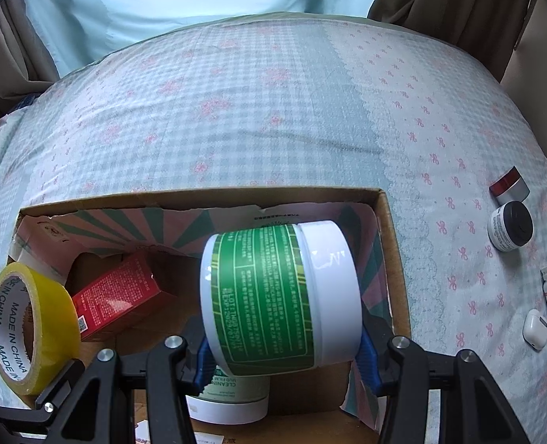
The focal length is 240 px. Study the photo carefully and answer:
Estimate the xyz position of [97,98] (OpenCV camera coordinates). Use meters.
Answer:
(-0.360, -0.256, 0.348)

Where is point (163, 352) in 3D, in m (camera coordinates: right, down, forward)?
(-0.037, 0.043, 0.066)

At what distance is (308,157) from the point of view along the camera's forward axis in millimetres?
251

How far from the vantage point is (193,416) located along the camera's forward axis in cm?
10.6

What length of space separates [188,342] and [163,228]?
0.100 m

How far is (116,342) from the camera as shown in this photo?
0.584 feet

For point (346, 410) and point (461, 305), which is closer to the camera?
point (346, 410)

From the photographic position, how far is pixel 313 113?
10.80 inches

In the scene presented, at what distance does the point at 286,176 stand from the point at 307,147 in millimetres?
43

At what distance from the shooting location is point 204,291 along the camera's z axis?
78 millimetres

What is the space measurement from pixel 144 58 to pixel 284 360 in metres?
0.594

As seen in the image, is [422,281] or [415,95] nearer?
[422,281]

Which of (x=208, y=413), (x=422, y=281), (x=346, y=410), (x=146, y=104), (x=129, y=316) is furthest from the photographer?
(x=146, y=104)

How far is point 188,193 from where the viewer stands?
128 millimetres

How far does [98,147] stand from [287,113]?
0.282 metres

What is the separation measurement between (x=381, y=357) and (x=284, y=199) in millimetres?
91

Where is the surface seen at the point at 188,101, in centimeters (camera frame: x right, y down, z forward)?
(-12.2, -17.2, 30.0)

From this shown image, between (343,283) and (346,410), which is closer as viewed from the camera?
(343,283)

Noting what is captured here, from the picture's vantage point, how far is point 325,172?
0.801 feet

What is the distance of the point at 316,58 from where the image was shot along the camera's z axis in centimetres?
33.1

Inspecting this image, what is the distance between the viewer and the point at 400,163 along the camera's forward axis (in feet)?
0.801

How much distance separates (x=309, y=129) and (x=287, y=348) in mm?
244

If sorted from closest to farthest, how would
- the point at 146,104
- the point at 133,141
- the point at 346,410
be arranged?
the point at 346,410 → the point at 133,141 → the point at 146,104
